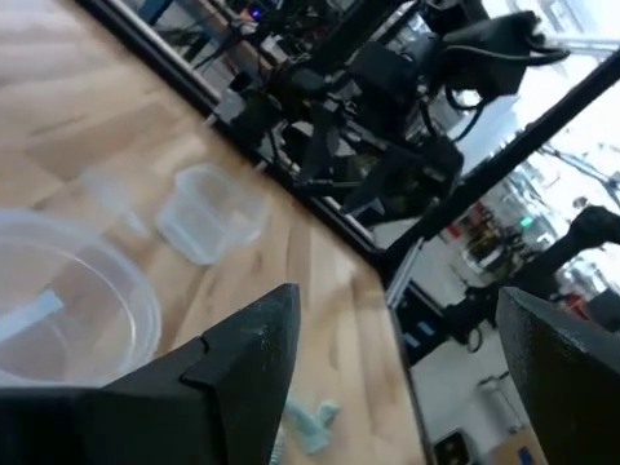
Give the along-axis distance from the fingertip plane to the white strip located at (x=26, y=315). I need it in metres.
0.109 m
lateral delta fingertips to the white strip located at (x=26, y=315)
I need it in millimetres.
205 mm to the left
